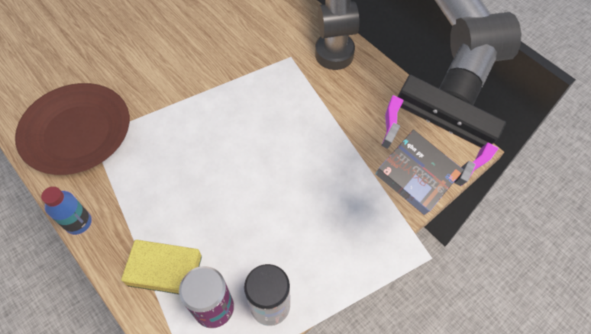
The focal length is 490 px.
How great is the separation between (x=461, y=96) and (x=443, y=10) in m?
0.147

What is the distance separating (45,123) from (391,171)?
72.2 cm

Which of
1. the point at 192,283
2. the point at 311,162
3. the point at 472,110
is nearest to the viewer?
the point at 472,110

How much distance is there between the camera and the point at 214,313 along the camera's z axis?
71.2 centimetres

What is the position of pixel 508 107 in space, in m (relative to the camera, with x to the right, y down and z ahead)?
(0.436, -0.121, 0.994)

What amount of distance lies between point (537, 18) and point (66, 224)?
6.606 feet

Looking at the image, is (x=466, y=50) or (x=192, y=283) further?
(x=192, y=283)

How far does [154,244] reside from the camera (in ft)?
2.706

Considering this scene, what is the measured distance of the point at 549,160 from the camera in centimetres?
171.8

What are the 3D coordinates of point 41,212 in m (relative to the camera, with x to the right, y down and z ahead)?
(-0.826, 0.148, 1.616)

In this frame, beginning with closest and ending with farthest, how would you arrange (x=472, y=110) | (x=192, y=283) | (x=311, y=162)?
(x=472, y=110), (x=192, y=283), (x=311, y=162)

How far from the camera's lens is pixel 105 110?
992 millimetres

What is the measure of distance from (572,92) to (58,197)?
1837 millimetres

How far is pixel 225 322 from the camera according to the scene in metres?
0.783

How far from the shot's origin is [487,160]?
0.608 m

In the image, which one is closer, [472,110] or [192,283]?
[472,110]

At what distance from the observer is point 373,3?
1139 mm

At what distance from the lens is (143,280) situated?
2.608ft

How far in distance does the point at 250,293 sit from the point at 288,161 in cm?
31.7

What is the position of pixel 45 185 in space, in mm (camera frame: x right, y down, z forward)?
(-462, 35, 916)

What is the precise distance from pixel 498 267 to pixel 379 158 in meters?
0.819

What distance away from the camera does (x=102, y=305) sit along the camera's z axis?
1468 mm
